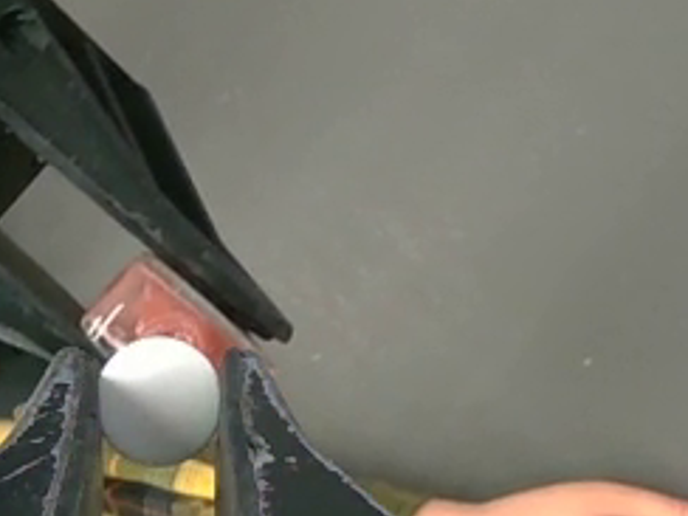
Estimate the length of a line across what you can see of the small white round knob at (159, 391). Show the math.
Actual size: about 1.5 cm
Endpoints: (159, 339), (159, 463)
Size in pixels = 463 - 339 = 124 px
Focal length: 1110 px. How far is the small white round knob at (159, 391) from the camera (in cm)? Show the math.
Depth = focal length * actual size / size in pixels = 1110 * 1.5 / 124 = 13.4 cm
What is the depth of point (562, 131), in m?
0.572
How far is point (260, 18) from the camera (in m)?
0.689
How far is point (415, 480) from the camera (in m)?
0.561
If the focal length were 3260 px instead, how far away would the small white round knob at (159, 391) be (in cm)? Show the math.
Depth = focal length * actual size / size in pixels = 3260 * 1.5 / 124 = 39.4 cm
